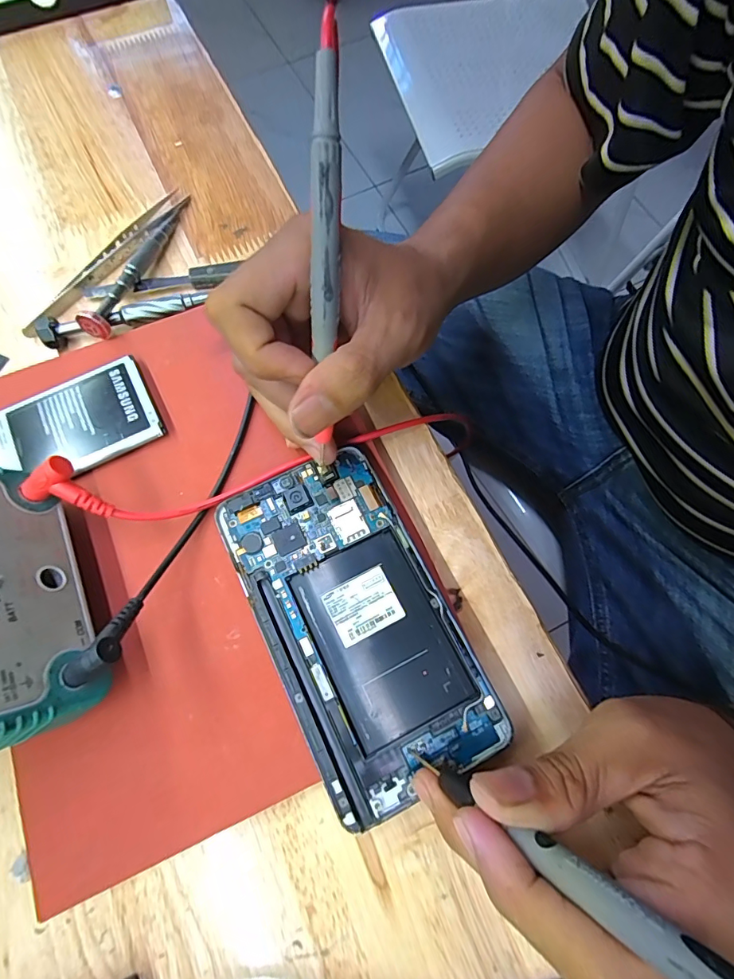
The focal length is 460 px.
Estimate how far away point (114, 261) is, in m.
0.274
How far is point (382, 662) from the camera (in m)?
0.201
